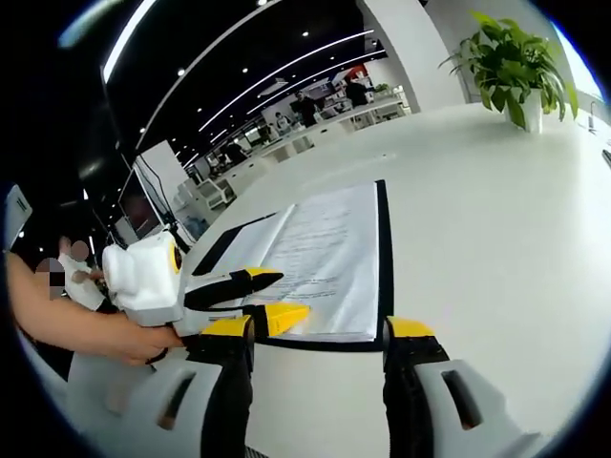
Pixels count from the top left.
Question: Calculate the distance from the surface at (x=300, y=375) to the surface at (x=201, y=220).
Answer: 156.6 inches

Question: Calculate the distance from the surface at (x=465, y=271) to the surface at (x=213, y=207).
Answer: 139.1 inches

Question: Calculate the distance from the surface at (x=301, y=365) to the surface at (x=214, y=204).
Answer: 134.6 inches

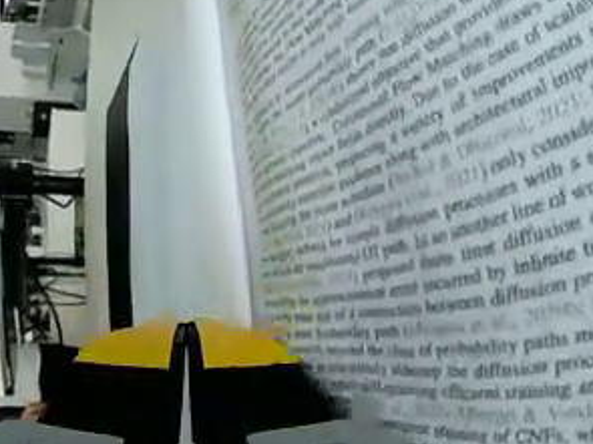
Question: Calculate the distance from the surface at (x=137, y=205) to the surface at (x=59, y=87).
Answer: 157.1 inches

Question: Calculate the distance from the surface at (x=95, y=294) to the surface at (x=183, y=69).
Answer: 13.9 inches

Question: Calculate the distance from the surface at (x=222, y=23) to the surface at (x=179, y=45).
Answer: 2.1 inches

